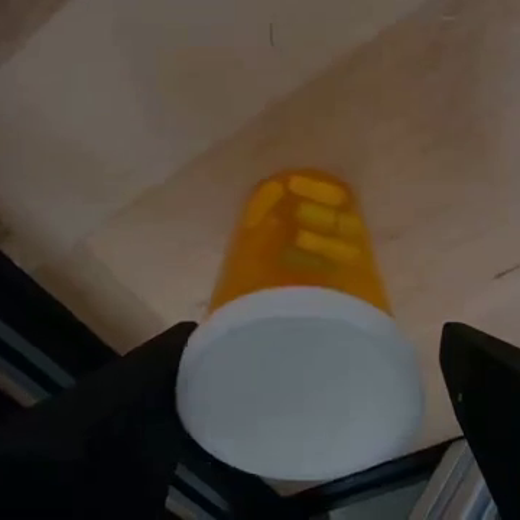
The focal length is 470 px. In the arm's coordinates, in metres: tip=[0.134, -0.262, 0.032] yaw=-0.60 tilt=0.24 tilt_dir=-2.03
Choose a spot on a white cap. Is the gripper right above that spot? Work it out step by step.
White cap: at (301, 396)
Spot straight below the gripper: (326, 345)
Offset right in the picture ≈ -0.007 m
Offset up in the picture ≈ 0.011 m, after correcting for the viewing angle (in raw pixels, the point is below the landing spot)
Picture right, in the arm's axes = (cos(yaw), sin(yaw)) = (cos(-0.60), sin(-0.60)) = (0.825, -0.565)
Picture up, in the arm's axes = (-sin(yaw), cos(yaw)) = (0.565, 0.825)
Move = offset right * picture right + offset up * picture up = -0.007 * (0.825, -0.565) + 0.011 * (0.565, 0.825) = (0.000, 0.013) m
New position = tip + move = (0.134, -0.262) + (0.000, 0.013) = (0.134, -0.249) m
Distance to move = sqrt(0.000^2 + 0.013^2) = 0.013 m
Lined up (within 0.02 m)? 0.013 < 0.02, so yes
